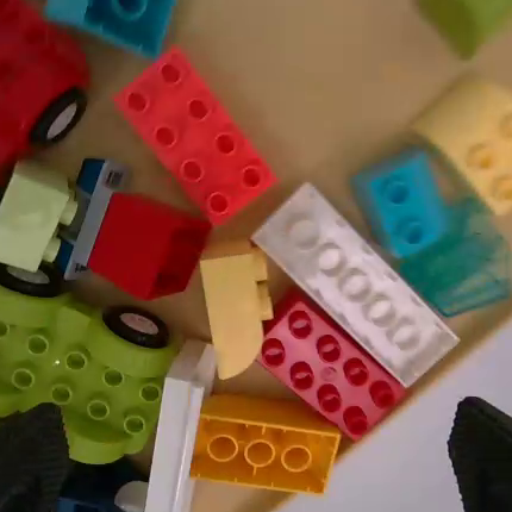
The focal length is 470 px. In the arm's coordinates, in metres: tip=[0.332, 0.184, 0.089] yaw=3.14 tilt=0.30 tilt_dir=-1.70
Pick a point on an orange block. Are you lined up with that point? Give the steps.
Orange block: pixel (267, 447)
Spot straight below the gripper: (251, 312)
Error right in the image ≈ 0.007 m
Error up in the image ≈ -0.066 m
Image right, in the arm's axes = (cos(yaw), sin(yaw)) = (cos(3.14), sin(3.14)) = (-1.000, 0.002)
Image up, in the arm's axes = (-sin(yaw), cos(yaw)) = (-0.002, -1.000)
Move = error right × image right + error up × image up = 0.007 × (-1.000, 0.002) + (-0.066) × (-0.002, -1.000) = (-0.007, 0.066) m
New position = tip + move = (0.332, 0.184) + (-0.007, 0.066) = (0.325, 0.250) m
Length of the move = √((-0.007)² + 0.066²) = 0.066 m
Lined up (within 0.02 m)? 0.066 ≥ 0.02, so no
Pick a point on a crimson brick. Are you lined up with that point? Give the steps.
Crimson brick: pixel (328, 366)
Spot straight below the gripper: (251, 312)
Error right in the image ≈ 0.033 m
Error up in the image ≈ -0.028 m
Image right, in the arm's axes = (cos(yaw), sin(yaw)) = (cos(3.14), sin(3.14)) = (-1.000, 0.002)
Image up, in the arm's axes = (-sin(yaw), cos(yaw)) = (-0.002, -1.000)
Move = error right × image right + error up × image up = 0.033 × (-1.000, 0.002) + (-0.028) × (-0.002, -1.000) = (-0.033, 0.028) m
New position = tip + move = (0.332, 0.184) + (-0.033, 0.028) = (0.299, 0.212) m
Length of the move = √((-0.033)² + 0.028²) = 0.043 m
Lined up (within 0.02 m)? 0.043 ≥ 0.02, so no
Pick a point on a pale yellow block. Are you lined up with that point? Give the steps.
Pale yellow block: pixel (487, 141)
Spot straight below the gripper: (251, 312)
Error right in the image ≈ 0.094 m
Error up in the image ≈ 0.065 m
Image right, in the arm's axes = (cos(yaw), sin(yaw)) = (cos(3.14), sin(3.14)) = (-1.000, 0.002)
Image up, in the arm's axes = (-sin(yaw), cos(yaw)) = (-0.002, -1.000)
Move = error right × image right + error up × image up = 0.094 × (-1.000, 0.002) + 0.065 × (-0.002, -1.000) = (-0.094, -0.065) m
New position = tip + move = (0.332, 0.184) + (-0.094, -0.065) = (0.238, 0.119) m
Length of the move = √((-0.094)² + (-0.065)²) = 0.114 m
Lined up (within 0.02 m)? 0.114 ≥ 0.02, so no
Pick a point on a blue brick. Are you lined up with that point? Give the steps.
Blue brick: pixel (399, 201)
Spot straight below the gripper: (251, 312)
Error right in the image ≈ 0.056 m
Error up in the image ≈ 0.041 m
Image right, in the arm's axes = (cos(yaw), sin(yaw)) = (cos(3.14), sin(3.14)) = (-1.000, 0.002)
Image up, in the arm's axes = (-sin(yaw), cos(yaw)) = (-0.002, -1.000)
Move = error right × image right + error up × image up = 0.056 × (-1.000, 0.002) + 0.041 × (-0.002, -1.000) = (-0.056, -0.041) m
New position = tip + move = (0.332, 0.184) + (-0.056, -0.041) = (0.276, 0.143) m
Length of the move = √((-0.056)² + (-0.041)²) = 0.069 m
Lined up (within 0.02 m)? 0.069 ≥ 0.02, so no
